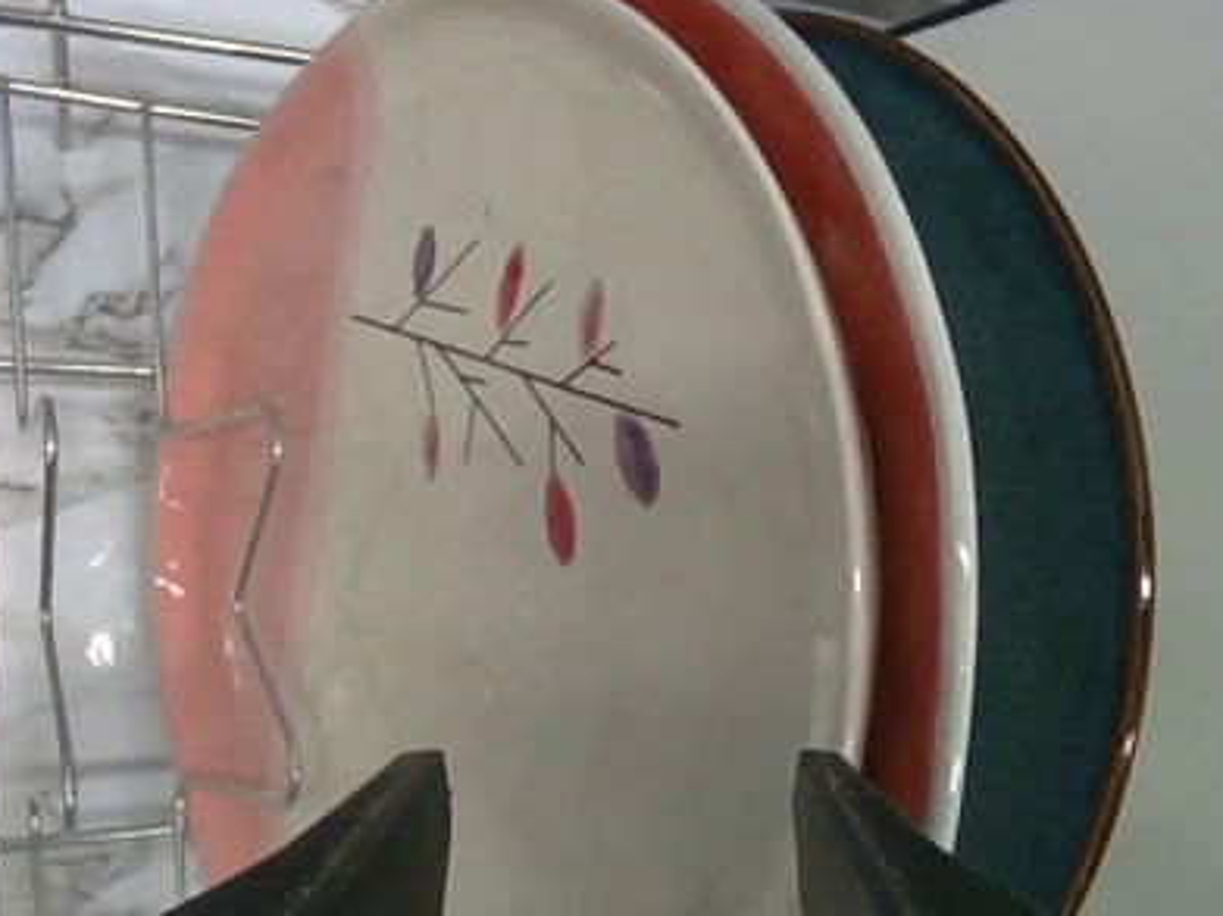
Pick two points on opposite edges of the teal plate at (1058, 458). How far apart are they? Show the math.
True size ~ 12.4 cm
Opposite edges: (932, 60), (1094, 872)
Apparent size = sqrt((1094 - 932)**2 + (872 - 60)**2) = 828 px
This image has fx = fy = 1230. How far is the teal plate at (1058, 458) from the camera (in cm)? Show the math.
Distance = focal length * true size / apparent size = 1230 * 12.4 / 828 = 18.4 cm
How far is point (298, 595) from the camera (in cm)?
25.0
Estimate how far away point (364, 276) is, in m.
0.231
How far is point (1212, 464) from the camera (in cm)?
22.3
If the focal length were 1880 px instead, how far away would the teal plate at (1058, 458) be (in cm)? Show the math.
Distance = focal length * true size / apparent size = 1880 * 12.4 / 828 = 28.2 cm
